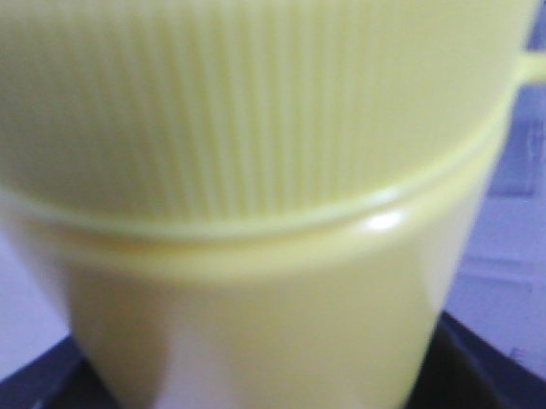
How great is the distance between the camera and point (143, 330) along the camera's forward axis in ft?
0.207

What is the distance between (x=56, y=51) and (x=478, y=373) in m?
0.071

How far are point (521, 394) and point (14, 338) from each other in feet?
0.693

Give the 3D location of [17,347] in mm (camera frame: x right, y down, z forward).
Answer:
(-115, 64, 213)

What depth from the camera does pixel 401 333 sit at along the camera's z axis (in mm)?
74

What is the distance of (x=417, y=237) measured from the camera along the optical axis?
69 millimetres

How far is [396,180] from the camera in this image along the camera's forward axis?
6.4cm

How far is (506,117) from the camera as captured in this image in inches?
3.35

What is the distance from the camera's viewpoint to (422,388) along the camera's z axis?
8.5 centimetres

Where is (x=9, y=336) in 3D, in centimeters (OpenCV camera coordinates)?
(-11.7, 5.8, 21.0)

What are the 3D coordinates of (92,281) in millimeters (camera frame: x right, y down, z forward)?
(-23, 10, 61)

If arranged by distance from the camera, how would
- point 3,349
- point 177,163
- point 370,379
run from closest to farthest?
point 177,163
point 370,379
point 3,349

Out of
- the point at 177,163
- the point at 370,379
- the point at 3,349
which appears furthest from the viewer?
the point at 3,349

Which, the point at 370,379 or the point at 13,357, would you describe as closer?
the point at 370,379

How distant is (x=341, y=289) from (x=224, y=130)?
0.026 metres

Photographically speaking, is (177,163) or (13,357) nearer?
(177,163)

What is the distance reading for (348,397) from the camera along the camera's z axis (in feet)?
0.233

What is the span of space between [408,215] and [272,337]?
2.5cm

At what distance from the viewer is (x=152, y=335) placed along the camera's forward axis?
0.207 feet

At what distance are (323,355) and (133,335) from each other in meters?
0.026

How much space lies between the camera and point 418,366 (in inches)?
3.33

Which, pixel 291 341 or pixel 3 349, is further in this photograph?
pixel 3 349
